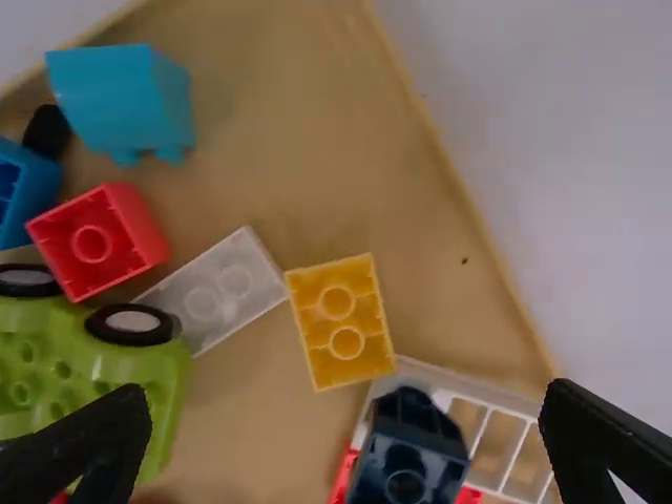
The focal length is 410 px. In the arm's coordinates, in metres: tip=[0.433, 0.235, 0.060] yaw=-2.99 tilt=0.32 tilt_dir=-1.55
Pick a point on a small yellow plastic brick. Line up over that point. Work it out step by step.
Small yellow plastic brick: pixel (341, 321)
Going straight down, the gripper lands at: (340, 330)
Offset right in the picture ~ 0.001 m
Offset up in the picture ~ 0.003 m
Picture right, in the arm's axes = (cos(yaw), sin(yaw)) = (cos(-2.99), sin(-2.99)) = (-0.989, -0.151)
Picture up, in the arm's axes = (-sin(yaw), cos(yaw)) = (0.151, -0.989)
Move = offset right * picture right + offset up * picture up = 0.001 * (-0.989, -0.151) + 0.003 * (0.151, -0.989) = (-0.001, -0.003) m
Target = tip + move = (0.433, 0.235) + (-0.001, -0.003) = (0.432, 0.232) m
Length of the move = sqrt((-0.001)**2 + (-0.003)**2) = 0.003 m
Lined up before the move (within 0.02 m)? 0.003 < 0.02, so yes
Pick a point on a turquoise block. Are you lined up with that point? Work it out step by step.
Turquoise block: pixel (127, 100)
Going straight down, the gripper lands at: (340, 330)
Offset right in the picture ~ -0.064 m
Offset up in the picture ~ 0.078 m
Picture right, in the arm's axes = (cos(yaw), sin(yaw)) = (cos(-2.99), sin(-2.99)) = (-0.989, -0.151)
Picture up, in the arm's axes = (-sin(yaw), cos(yaw)) = (0.151, -0.989)
Move = offset right * picture right + offset up * picture up = -0.064 * (-0.989, -0.151) + 0.078 * (0.151, -0.989) = (0.075, -0.067) m
Target = tip + move = (0.433, 0.235) + (0.075, -0.067) = (0.508, 0.168) m
Length of the move = sqrt(0.075**2 + (-0.067)**2) = 0.101 m
Lined up (within 0.02 m)? 0.101 >= 0.02, so no
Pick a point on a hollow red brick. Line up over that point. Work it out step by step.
Hollow red brick: pixel (100, 242)
Going straight down, the gripper lands at: (340, 330)
Offset right in the picture ~ -0.086 m
Offset up in the picture ~ 0.032 m
Picture right, in the arm's axes = (cos(yaw), sin(yaw)) = (cos(-2.99), sin(-2.99)) = (-0.989, -0.151)
Picture up, in the arm's axes = (-sin(yaw), cos(yaw)) = (0.151, -0.989)
Move = offset right * picture right + offset up * picture up = -0.086 * (-0.989, -0.151) + 0.032 * (0.151, -0.989) = (0.090, -0.019) m
Target = tip + move = (0.433, 0.235) + (0.090, -0.019) = (0.523, 0.216) m
Length of the move = sqrt(0.090**2 + (-0.019)**2) = 0.092 m
Lined up before the move (within 0.02 m)? 0.092 >= 0.02, so no
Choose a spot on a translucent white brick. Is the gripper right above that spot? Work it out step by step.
Translucent white brick: pixel (217, 288)
Going straight down, the gripper lands at: (340, 330)
Offset right in the picture ~ -0.046 m
Offset up in the picture ~ 0.013 m
Picture right, in the arm's axes = (cos(yaw), sin(yaw)) = (cos(-2.99), sin(-2.99)) = (-0.989, -0.151)
Picture up, in the arm's axes = (-sin(yaw), cos(yaw)) = (0.151, -0.989)
Move = offset right * picture right + offset up * picture up = -0.046 * (-0.989, -0.151) + 0.013 * (0.151, -0.989) = (0.047, -0.006) m
Target = tip + move = (0.433, 0.235) + (0.047, -0.006) = (0.480, 0.229) m
Length of the move = sqrt(0.047**2 + (-0.006)**2) = 0.047 m
Lined up (within 0.02 m)? 0.047 >= 0.02, so no
